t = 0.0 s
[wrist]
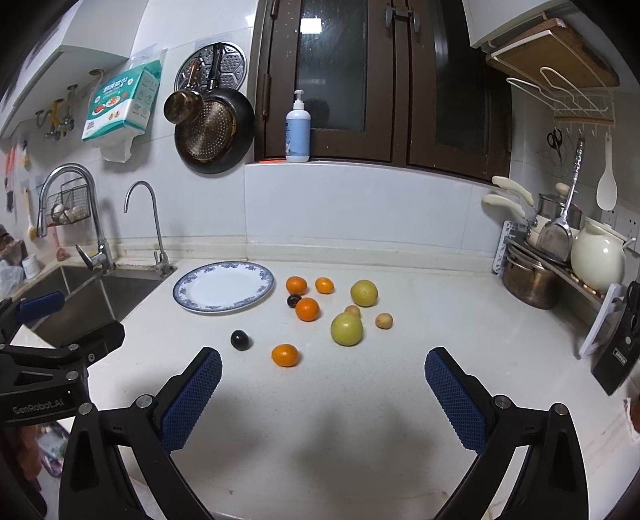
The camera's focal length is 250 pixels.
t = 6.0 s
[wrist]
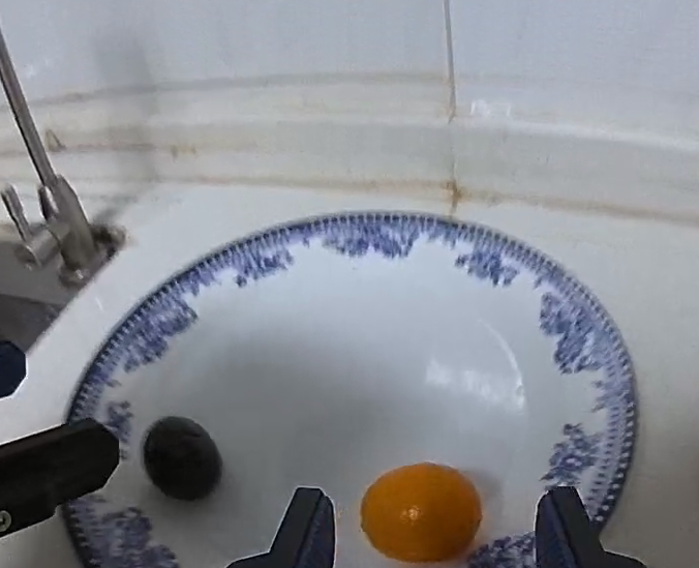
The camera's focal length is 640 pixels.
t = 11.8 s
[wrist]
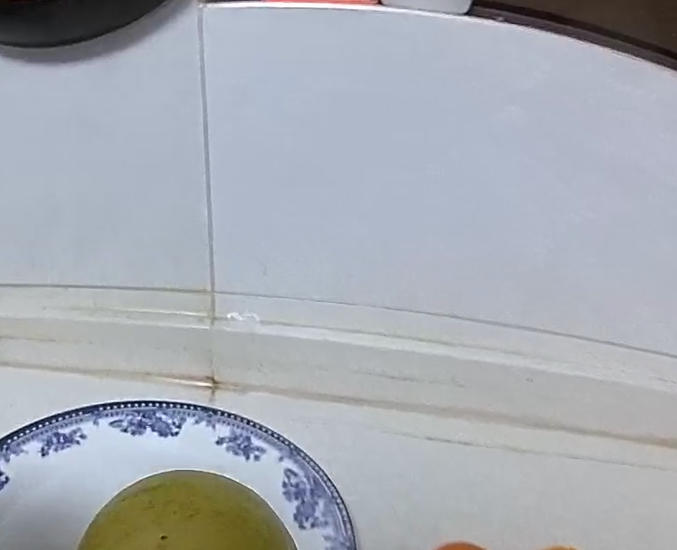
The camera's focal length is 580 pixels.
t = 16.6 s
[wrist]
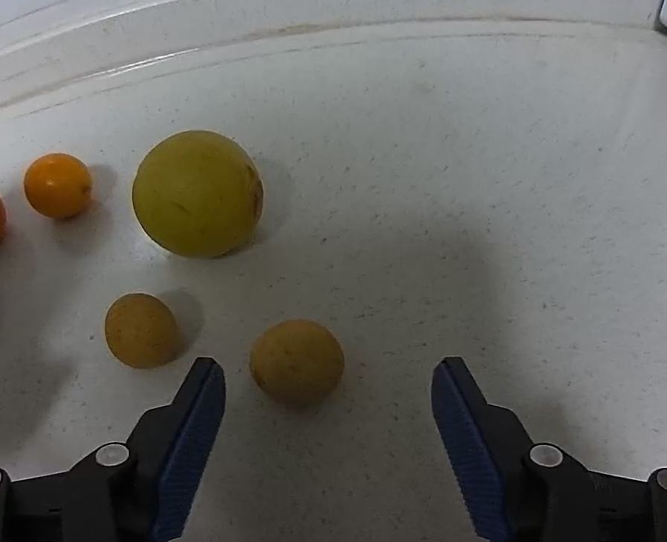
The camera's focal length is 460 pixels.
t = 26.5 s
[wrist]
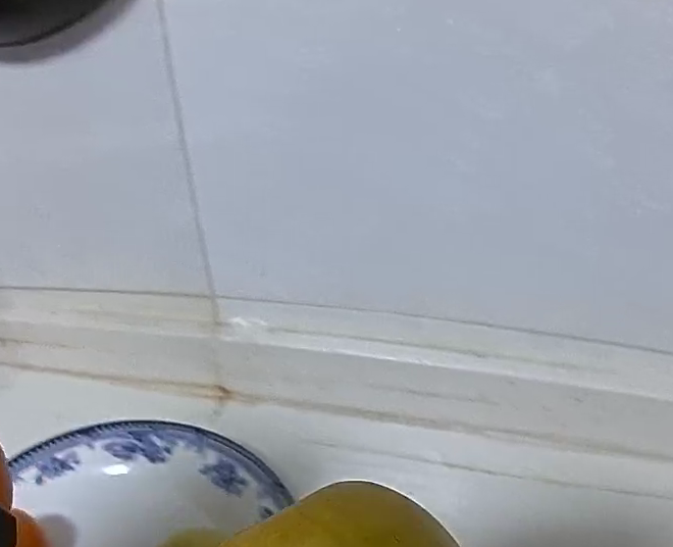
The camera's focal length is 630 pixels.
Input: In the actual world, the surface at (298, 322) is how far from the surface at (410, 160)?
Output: Roughly 11.6 centimetres.
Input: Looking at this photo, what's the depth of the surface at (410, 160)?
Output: Roughly 28.4 centimetres.
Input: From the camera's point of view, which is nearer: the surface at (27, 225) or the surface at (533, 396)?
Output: The surface at (533, 396).
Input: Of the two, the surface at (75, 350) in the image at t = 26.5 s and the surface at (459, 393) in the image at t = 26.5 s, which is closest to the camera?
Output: The surface at (459, 393) in the image at t = 26.5 s.
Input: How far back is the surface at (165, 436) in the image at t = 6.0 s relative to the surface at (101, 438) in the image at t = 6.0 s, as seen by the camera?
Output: Roughly 5.8 centimetres.
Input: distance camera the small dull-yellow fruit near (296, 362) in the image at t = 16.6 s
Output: Roughly 12.4 centimetres.
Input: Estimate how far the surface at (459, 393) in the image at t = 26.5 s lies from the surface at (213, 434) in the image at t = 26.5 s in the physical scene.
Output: Roughly 13.4 centimetres.
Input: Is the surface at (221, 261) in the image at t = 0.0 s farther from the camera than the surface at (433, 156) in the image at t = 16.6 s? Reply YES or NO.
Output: YES.
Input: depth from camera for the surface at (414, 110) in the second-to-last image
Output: Roughly 23.1 centimetres.
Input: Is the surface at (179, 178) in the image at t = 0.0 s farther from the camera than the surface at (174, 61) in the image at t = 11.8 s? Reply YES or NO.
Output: YES.
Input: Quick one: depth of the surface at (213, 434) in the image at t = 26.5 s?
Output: Roughly 32.7 centimetres.
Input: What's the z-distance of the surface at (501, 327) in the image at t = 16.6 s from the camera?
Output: Roughly 15.2 centimetres.
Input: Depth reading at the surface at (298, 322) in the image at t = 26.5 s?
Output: Roughly 34.9 centimetres.
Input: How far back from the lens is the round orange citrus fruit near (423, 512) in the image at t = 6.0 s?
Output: Roughly 16.7 centimetres.
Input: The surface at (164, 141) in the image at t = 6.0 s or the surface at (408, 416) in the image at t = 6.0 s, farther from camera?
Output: The surface at (164, 141) in the image at t = 6.0 s.
